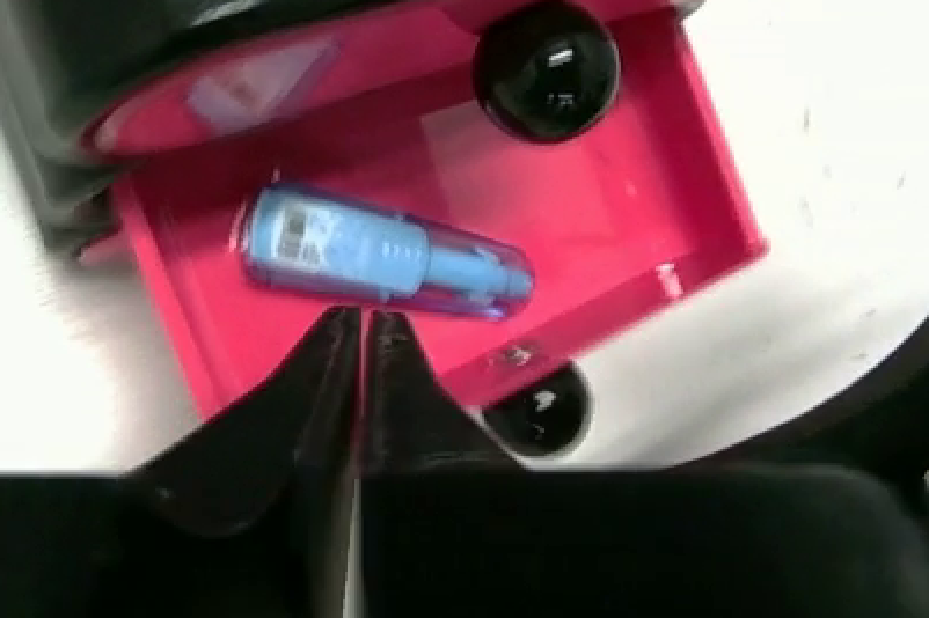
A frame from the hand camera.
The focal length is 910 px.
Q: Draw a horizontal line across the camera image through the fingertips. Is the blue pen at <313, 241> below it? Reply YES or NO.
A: NO.
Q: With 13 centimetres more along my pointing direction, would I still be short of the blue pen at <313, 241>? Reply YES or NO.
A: NO
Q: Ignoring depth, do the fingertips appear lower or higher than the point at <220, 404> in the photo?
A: In the photo, the fingertips appear higher than the point at <220, 404>.
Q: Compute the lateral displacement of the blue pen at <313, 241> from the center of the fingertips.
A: About 0.7 inches to the left, I think.
